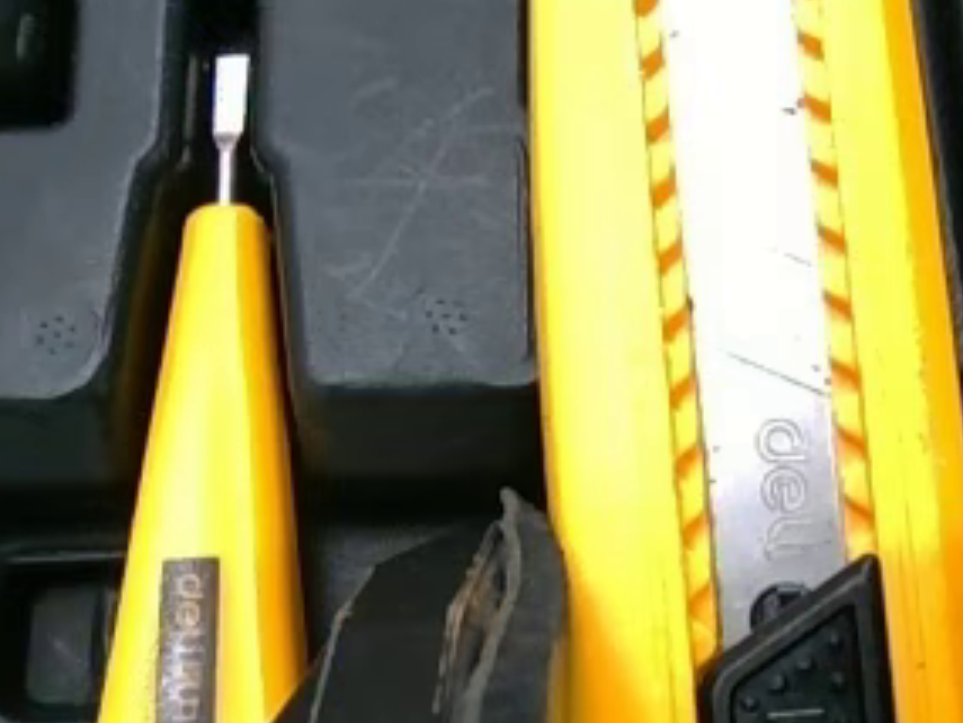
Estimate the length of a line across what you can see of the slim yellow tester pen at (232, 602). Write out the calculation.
Real size: about 1.4 cm
Edge pixels: (121, 582), (301, 615)
Apparent size = sqrt((301 - 121)^2 + (615 - 582)^2) = 183 px
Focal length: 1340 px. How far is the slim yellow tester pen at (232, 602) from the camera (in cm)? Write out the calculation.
Distance from the camera = focal length * real size / apparent size = 1340 * 1.4 / 183 = 10.3 cm
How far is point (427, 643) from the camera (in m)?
0.08
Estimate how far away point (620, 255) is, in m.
0.10
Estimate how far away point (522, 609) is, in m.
0.08
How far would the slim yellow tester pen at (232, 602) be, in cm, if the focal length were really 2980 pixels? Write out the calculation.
Distance from the camera = focal length * real size / apparent size = 2980 * 1.4 / 183 = 22.8 cm
